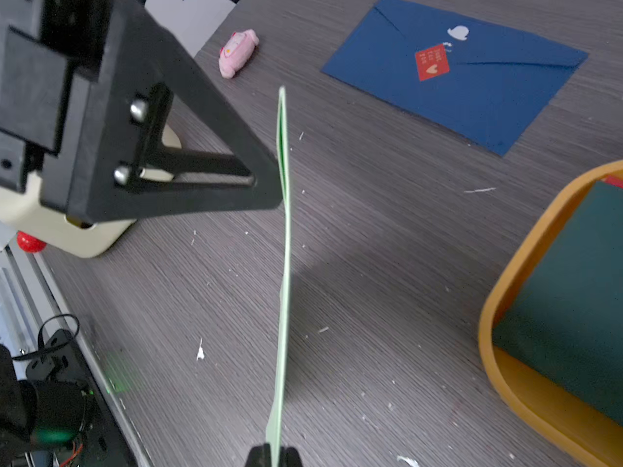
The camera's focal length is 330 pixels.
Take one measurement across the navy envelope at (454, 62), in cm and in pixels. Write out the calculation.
Real size: about 11.3 cm
Endpoints: (428, 119), (475, 19)
Apparent size = sqrt((475 - 428)^2 + (119 - 19)^2) = 110 px
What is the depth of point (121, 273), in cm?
41.5
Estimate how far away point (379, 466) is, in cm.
24.9
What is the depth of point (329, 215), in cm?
32.8
